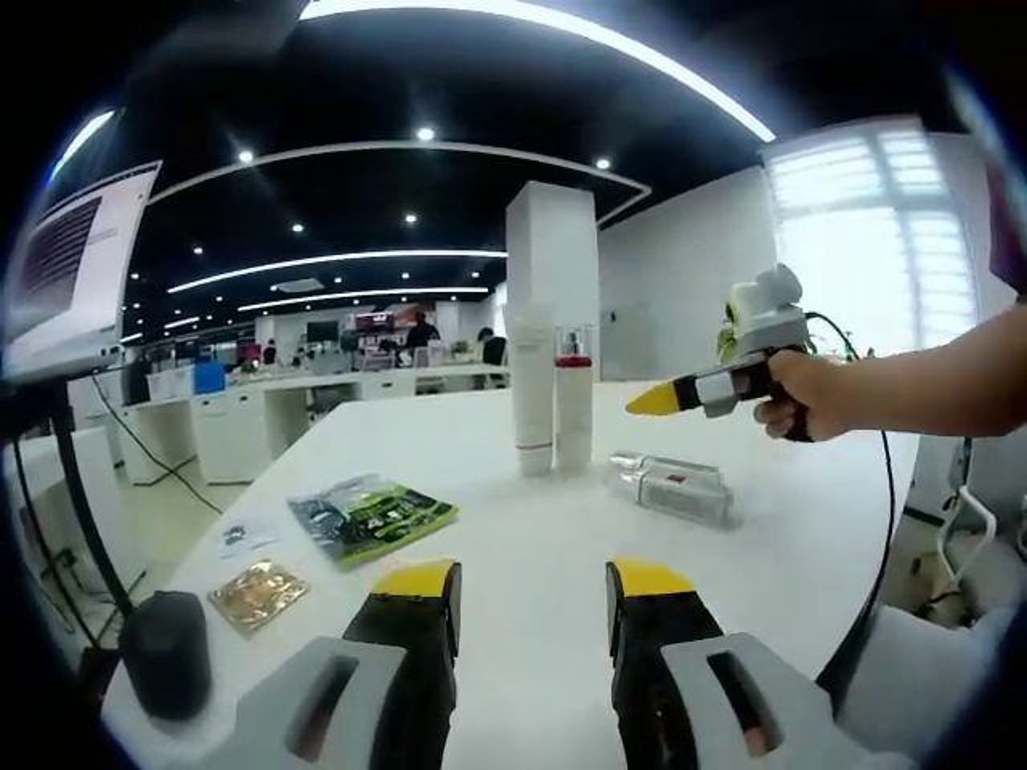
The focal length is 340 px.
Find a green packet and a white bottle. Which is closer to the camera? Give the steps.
Green packet: at (369, 514), depth ≈ 26.7 cm
White bottle: at (530, 324), depth ≈ 35.4 cm
Depths: 26.7 < 35.4
Closer to the camera: green packet
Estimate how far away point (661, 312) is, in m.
3.10
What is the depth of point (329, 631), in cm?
12.8
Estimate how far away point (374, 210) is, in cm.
312.1
